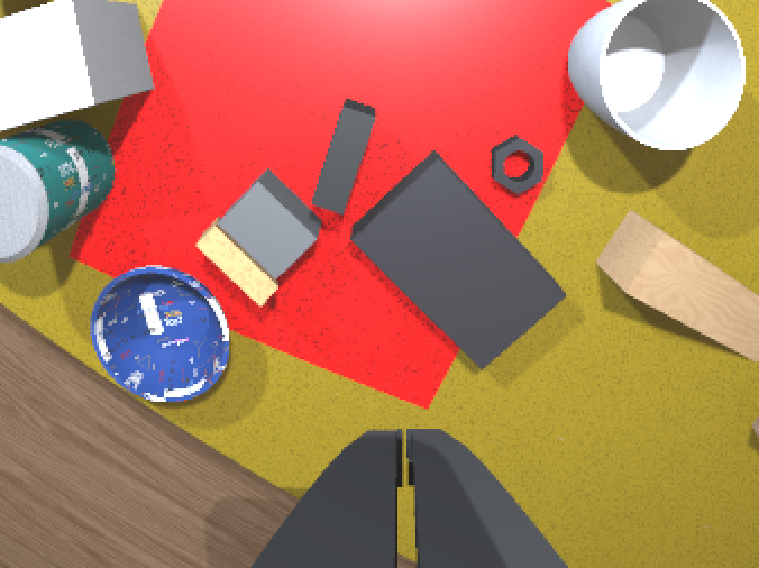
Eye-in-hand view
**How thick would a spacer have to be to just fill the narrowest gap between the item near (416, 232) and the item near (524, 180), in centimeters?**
1.5

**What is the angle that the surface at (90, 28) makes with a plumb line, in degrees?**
0

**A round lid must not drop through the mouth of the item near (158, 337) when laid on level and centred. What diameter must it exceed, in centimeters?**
8.8

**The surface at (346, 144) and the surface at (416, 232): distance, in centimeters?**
7.5

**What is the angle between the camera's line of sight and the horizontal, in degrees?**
71

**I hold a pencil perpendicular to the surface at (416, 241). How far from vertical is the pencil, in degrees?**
0

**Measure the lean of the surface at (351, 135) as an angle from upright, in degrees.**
90

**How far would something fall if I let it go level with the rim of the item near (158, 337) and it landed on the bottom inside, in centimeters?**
3.9

